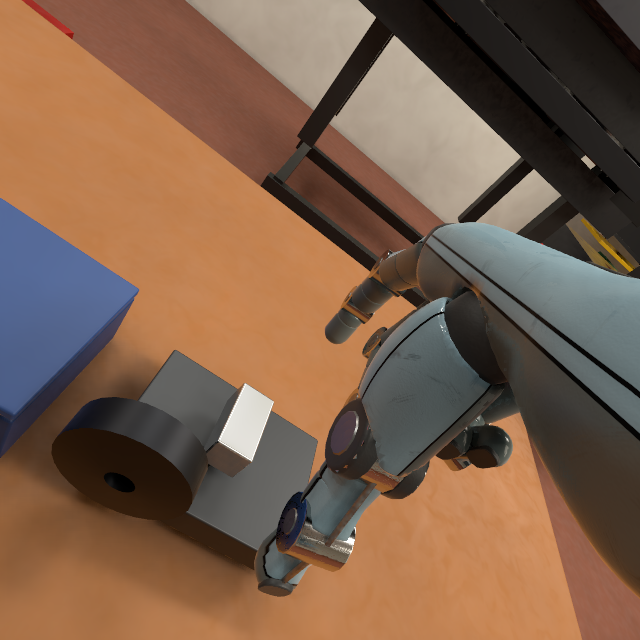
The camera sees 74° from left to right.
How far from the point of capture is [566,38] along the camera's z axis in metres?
1.555

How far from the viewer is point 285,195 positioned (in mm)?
2291

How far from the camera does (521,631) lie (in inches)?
18.97

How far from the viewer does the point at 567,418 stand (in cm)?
6.4

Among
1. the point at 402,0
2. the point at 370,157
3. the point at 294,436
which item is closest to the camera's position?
the point at 294,436

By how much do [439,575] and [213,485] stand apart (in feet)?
0.962

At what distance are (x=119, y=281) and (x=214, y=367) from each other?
139mm

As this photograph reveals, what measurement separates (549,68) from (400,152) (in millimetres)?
2964

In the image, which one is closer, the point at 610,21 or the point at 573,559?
the point at 610,21

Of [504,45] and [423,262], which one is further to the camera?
[504,45]

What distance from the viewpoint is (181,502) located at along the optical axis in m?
0.263

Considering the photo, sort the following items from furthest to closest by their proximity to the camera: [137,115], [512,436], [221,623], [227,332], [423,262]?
[512,436] → [137,115] → [227,332] → [221,623] → [423,262]

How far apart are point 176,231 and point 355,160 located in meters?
3.972

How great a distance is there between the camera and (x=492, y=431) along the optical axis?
14.5 cm

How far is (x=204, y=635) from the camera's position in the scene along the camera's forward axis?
297 millimetres

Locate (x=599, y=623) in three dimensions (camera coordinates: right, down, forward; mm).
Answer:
(1321, 1434, 2016)

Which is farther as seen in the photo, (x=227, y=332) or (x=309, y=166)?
(x=309, y=166)

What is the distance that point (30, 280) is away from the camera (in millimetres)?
302

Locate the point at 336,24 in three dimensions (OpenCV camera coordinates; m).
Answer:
(0.152, -2.725, 3.933)

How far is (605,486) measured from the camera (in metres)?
0.058

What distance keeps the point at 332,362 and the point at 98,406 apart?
355mm

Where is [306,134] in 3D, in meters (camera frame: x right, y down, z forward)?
(-0.066, -0.904, 2.078)

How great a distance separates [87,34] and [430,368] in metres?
3.242
